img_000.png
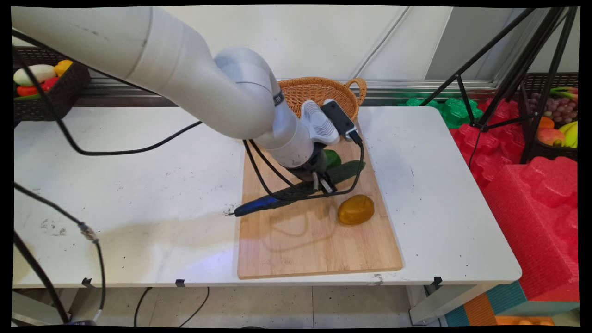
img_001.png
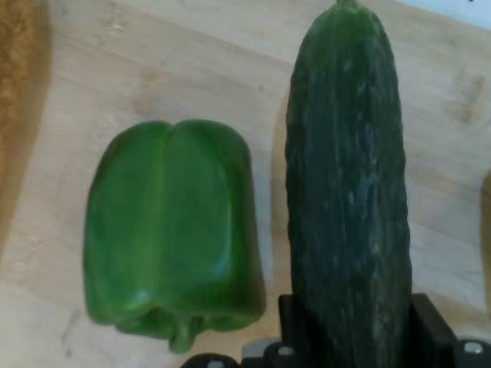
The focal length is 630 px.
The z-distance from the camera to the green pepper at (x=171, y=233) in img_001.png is nine inches.
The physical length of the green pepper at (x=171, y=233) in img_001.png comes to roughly four inches.
